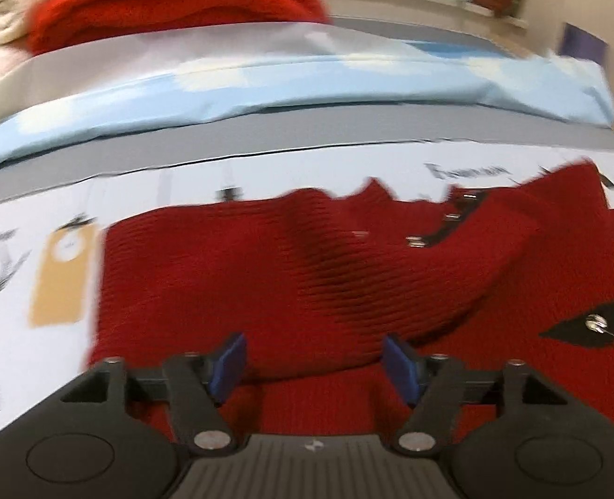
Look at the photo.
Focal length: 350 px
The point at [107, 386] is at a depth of 7.7 cm.
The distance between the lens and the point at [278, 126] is 44.5 cm.
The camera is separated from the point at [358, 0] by 93.5 cm.
